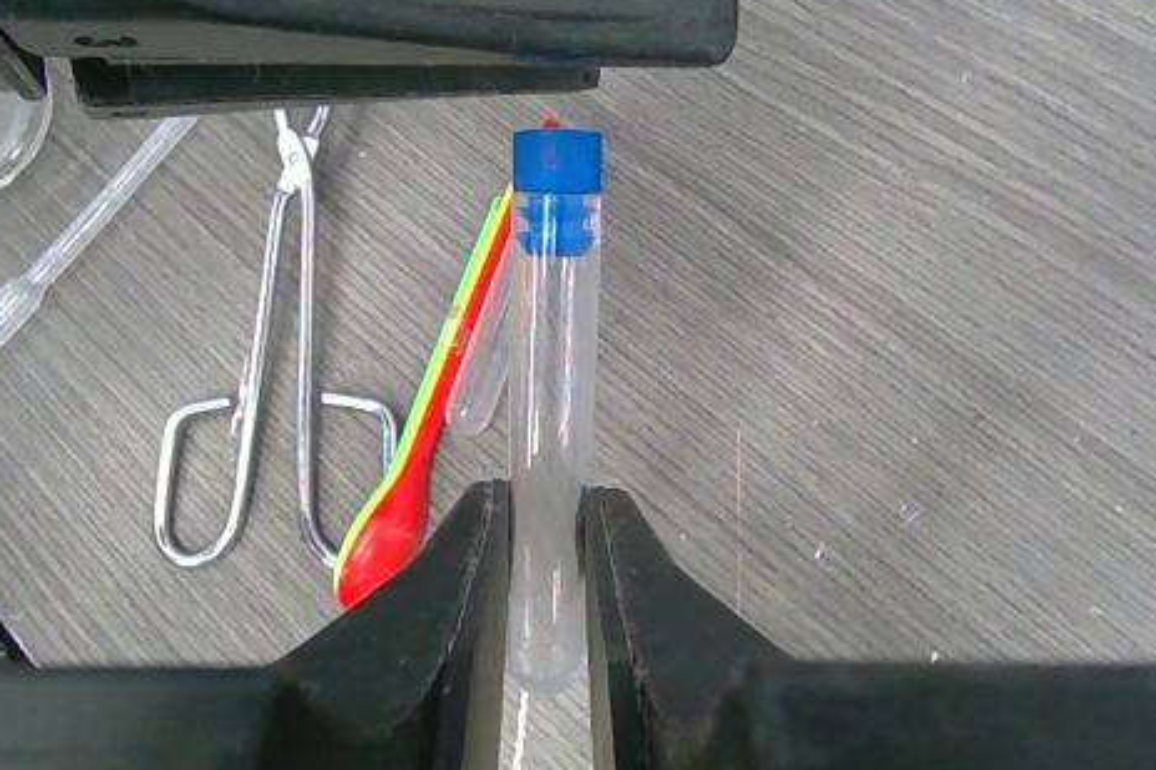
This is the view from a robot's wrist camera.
Question: How wide is the blue-capped test tube at pixel <556, 158>, for grasping purposes?
Answer: about 0.5 inches

Question: How long does the blue-capped test tube at pixel <556, 158> measure from end to end?
Answer: about 3.4 inches

